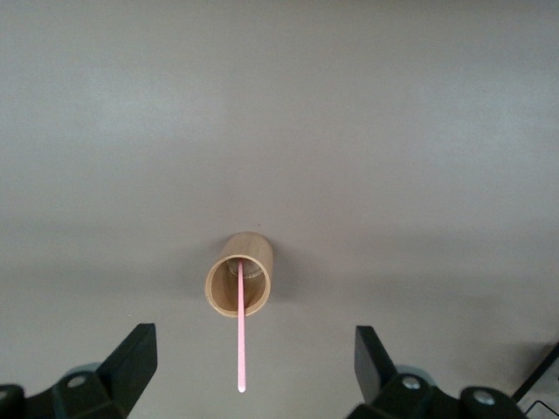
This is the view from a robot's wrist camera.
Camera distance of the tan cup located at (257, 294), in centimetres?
44.9cm.

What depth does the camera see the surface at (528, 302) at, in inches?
21.2in.

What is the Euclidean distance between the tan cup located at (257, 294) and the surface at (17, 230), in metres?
0.405m.

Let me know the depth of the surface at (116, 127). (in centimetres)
50.4cm.

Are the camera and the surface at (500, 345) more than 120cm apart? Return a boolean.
False

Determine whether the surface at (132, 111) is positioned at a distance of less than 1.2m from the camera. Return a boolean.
True

